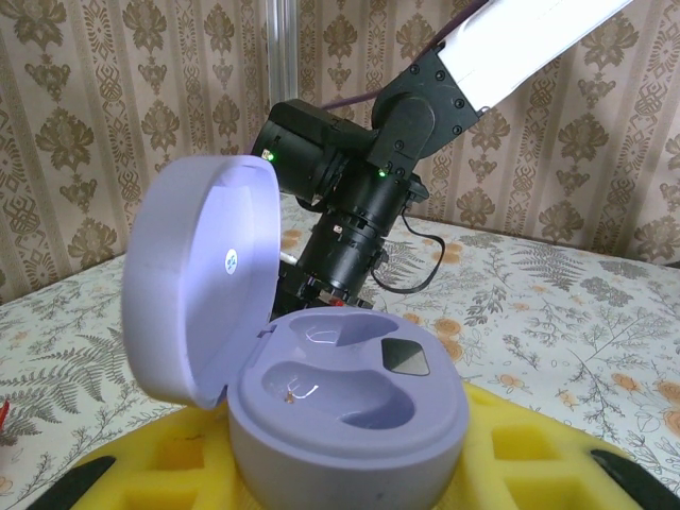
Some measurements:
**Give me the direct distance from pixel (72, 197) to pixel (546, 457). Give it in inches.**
My estimate is 23.3 in.

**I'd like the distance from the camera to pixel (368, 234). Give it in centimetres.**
32.2 cm or so.

